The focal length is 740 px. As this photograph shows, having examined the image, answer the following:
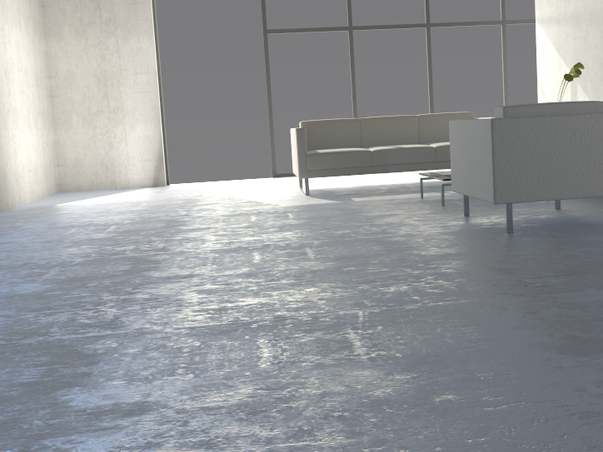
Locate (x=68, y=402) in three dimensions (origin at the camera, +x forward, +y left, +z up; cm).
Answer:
(178, 54, -41)

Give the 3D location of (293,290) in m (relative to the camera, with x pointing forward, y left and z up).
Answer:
(2.78, 0.03, -0.24)

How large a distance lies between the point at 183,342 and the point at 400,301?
745 millimetres

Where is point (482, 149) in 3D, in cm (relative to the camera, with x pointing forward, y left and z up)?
(384, -96, 40)

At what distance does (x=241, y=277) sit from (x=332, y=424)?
1608mm

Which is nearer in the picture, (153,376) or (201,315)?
(153,376)

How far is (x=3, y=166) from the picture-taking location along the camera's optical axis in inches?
267

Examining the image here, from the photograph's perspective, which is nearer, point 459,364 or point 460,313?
point 459,364

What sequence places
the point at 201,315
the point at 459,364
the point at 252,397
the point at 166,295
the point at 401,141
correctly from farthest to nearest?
the point at 401,141 → the point at 166,295 → the point at 201,315 → the point at 459,364 → the point at 252,397

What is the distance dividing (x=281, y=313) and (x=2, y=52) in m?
5.53

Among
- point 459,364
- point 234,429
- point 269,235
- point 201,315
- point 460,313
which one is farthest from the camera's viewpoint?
point 269,235

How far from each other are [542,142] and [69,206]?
4.63 meters

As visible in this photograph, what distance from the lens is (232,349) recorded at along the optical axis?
82.8 inches

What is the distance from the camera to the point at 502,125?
3669 mm

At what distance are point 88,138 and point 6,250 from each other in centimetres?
451

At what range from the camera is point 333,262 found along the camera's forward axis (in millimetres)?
3286

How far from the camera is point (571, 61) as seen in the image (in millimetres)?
7124

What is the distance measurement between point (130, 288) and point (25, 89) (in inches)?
207

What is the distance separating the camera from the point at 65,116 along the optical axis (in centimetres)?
854

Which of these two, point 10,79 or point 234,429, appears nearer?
point 234,429

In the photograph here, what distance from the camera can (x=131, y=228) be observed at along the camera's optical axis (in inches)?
195

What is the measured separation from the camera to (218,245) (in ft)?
13.1

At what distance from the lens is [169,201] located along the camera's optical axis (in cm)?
669
